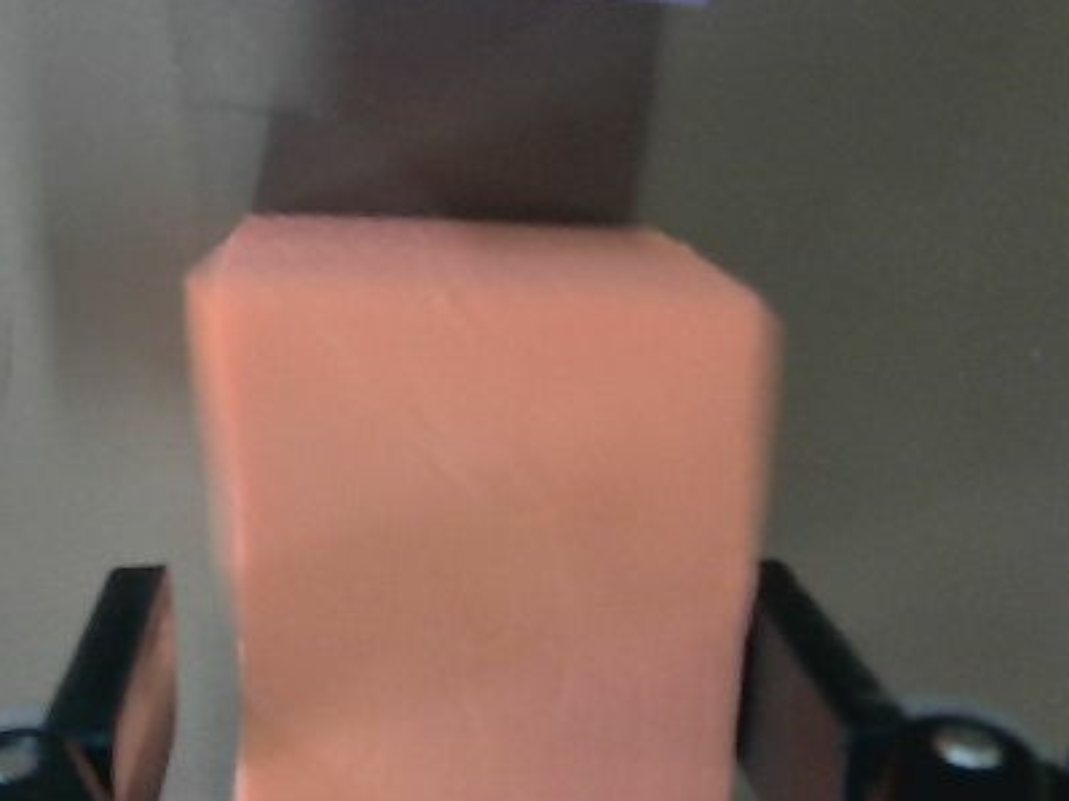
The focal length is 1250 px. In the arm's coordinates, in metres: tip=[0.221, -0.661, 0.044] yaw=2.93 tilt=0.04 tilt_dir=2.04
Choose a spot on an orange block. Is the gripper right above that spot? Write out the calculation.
Orange block: at (472, 569)
Going straight down, the gripper lands at: (449, 614)
Error right in the picture ≈ 0.000 m
Error up in the picture ≈ 0.017 m
Picture right, in the arm's axes = (cos(yaw), sin(yaw)) = (cos(2.93), sin(2.93)) = (-0.978, 0.210)
Picture up, in the arm's axes = (-sin(yaw), cos(yaw)) = (-0.210, -0.978)
Move = error right × picture right + error up × picture up = 0.000 × (-0.978, 0.210) + 0.017 × (-0.210, -0.978) = (-0.004, -0.017) m
Target = tip + move = (0.221, -0.661) + (-0.004, -0.017) = (0.217, -0.678) m
Distance to move = √((-0.004)² + (-0.017)²) = 0.017 m
Lined up (within 0.02 m)? 0.017 < 0.02, so yes
